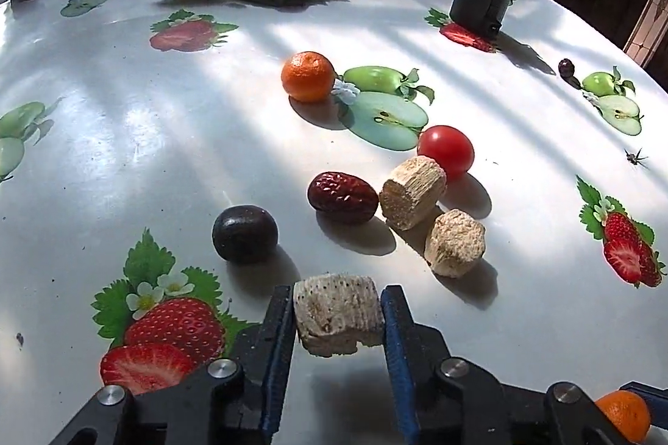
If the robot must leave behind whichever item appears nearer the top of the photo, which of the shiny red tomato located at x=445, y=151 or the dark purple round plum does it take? the dark purple round plum
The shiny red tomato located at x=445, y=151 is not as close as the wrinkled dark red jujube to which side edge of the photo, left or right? left
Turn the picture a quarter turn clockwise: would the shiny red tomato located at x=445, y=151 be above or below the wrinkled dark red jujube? below
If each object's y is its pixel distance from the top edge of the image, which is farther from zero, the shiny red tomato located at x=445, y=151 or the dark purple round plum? the dark purple round plum
